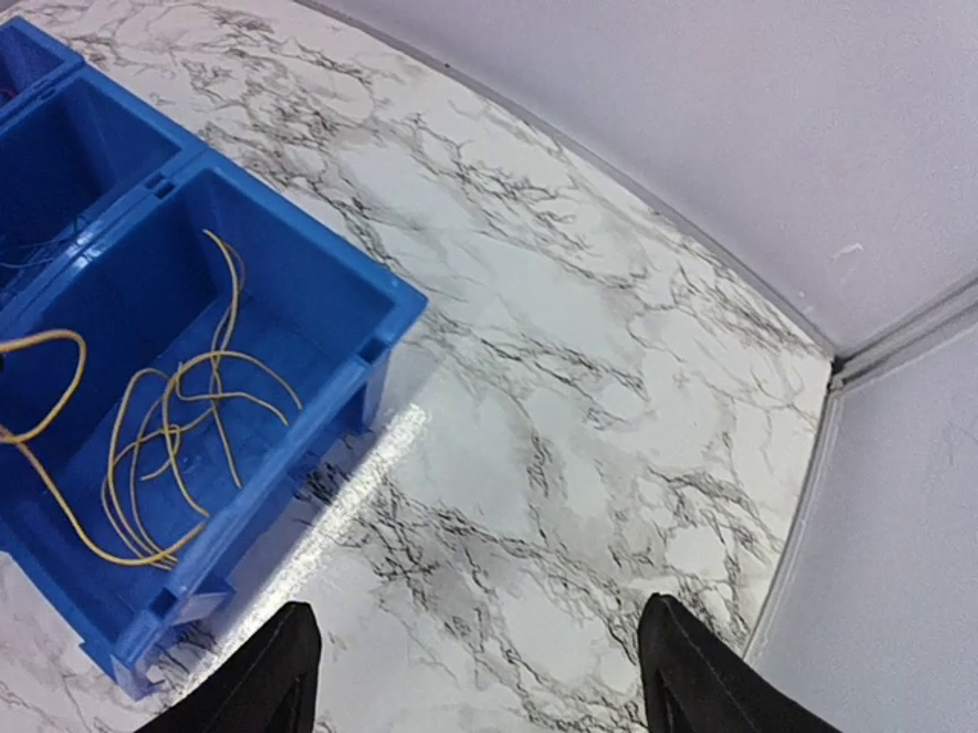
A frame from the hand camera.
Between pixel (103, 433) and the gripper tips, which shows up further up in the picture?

pixel (103, 433)

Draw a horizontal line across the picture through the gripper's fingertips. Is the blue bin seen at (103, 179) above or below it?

above

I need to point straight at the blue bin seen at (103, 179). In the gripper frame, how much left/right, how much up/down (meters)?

0.291 m left, 0.074 m up

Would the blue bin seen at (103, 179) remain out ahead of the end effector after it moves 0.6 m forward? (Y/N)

N

